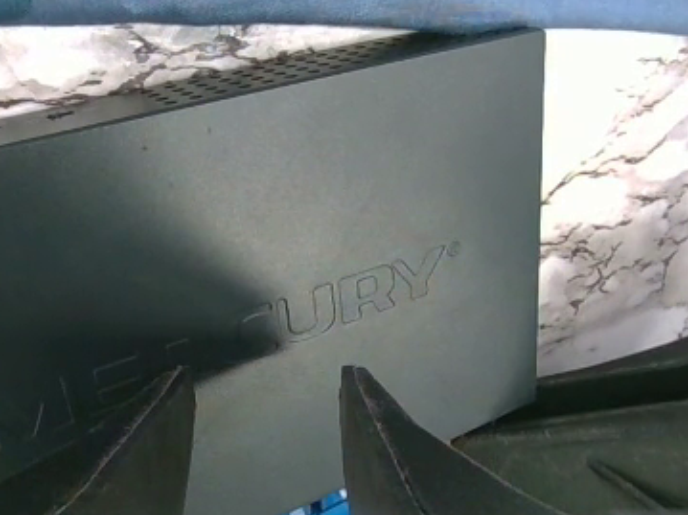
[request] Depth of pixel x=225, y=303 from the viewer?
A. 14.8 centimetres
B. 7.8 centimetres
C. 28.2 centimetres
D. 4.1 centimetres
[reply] A.
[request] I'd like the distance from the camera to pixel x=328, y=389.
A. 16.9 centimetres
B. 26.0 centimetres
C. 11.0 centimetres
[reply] A.
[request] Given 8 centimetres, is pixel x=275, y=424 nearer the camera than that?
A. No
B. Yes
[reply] A.
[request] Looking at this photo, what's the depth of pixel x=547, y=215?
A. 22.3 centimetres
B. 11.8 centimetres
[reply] A.
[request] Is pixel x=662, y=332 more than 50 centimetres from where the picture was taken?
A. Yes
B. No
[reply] B.
